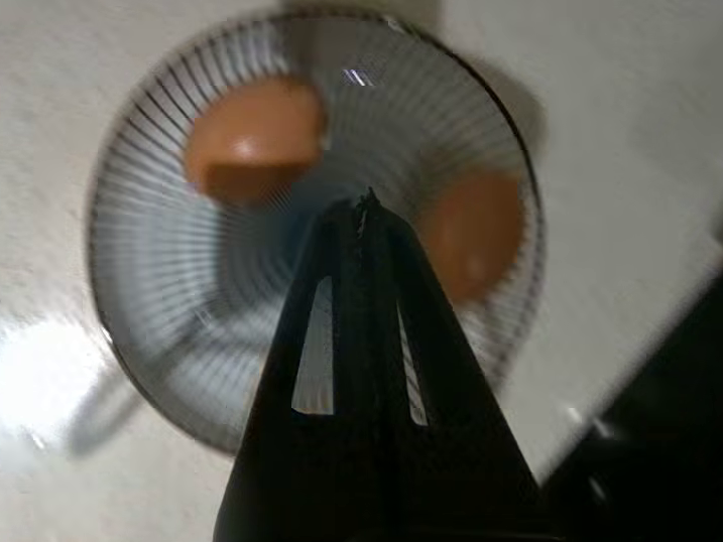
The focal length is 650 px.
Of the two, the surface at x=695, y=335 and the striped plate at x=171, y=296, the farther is the surface at x=695, y=335.
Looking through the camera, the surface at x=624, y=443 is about 32.3 centimeters away.
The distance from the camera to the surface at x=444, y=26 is 28.7 centimeters.
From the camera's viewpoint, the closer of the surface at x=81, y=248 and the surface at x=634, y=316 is the surface at x=81, y=248.
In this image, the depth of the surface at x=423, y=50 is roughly 24.9 centimeters.
